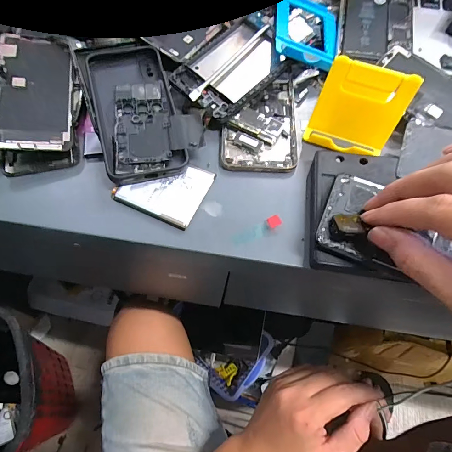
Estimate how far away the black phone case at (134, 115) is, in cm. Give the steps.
Endpoints: (115, 46), (153, 178)
Actual size ≈ 13.0 cm
Apparent size = √((153 - 115)² + (178 - 46)²) = 137 px
Focal length ≈ 310 px
Distance from the camera = focal length · actual size / apparent size = 310 · 13.0 / 137 = 29.4 cm
